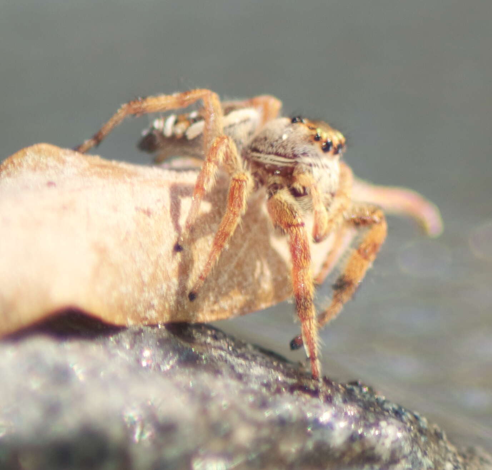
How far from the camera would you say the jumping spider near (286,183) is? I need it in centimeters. The jumping spider near (286,183) sits about 3.5 cm away.
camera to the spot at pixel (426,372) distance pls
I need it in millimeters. That's 40 mm.
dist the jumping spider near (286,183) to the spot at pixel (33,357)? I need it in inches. Close to 0.5 in.
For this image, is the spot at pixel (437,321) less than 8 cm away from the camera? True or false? True
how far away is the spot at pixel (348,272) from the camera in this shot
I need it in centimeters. The spot at pixel (348,272) sits about 3.5 cm away.
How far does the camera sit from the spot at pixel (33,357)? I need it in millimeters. 27 mm from the camera.
